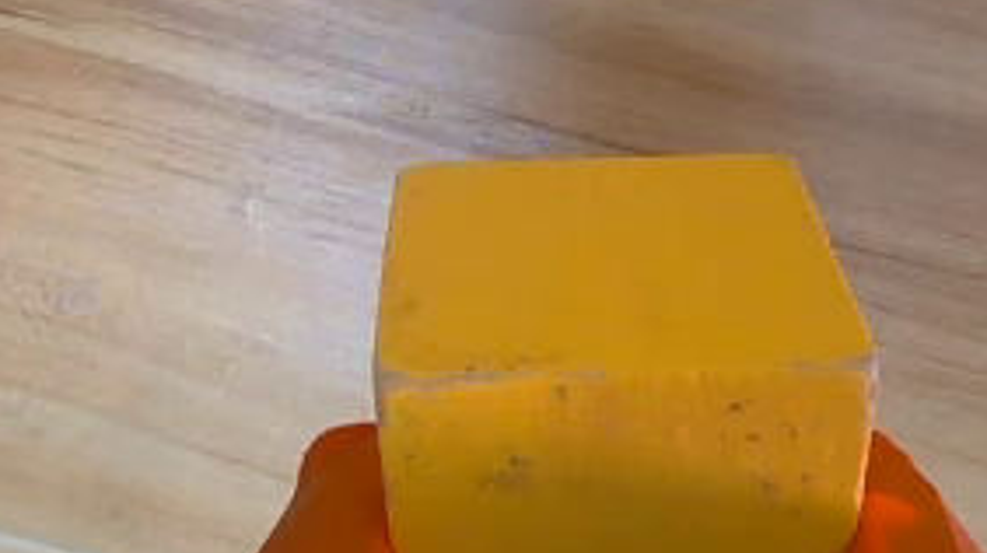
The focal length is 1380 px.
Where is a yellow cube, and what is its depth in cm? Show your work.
Pixel: (624, 344)
Opposite edges: (381, 450), (867, 437)
Apparent size = √((867 - 381)² + (450 - 437)²) = 486 px
True size ≈ 3.9 cm
Distance = focal length · true size / apparent size = 1380 · 3.9 / 486 = 11.1 cm
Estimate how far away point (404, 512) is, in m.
0.114
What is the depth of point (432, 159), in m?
0.227
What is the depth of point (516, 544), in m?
0.116
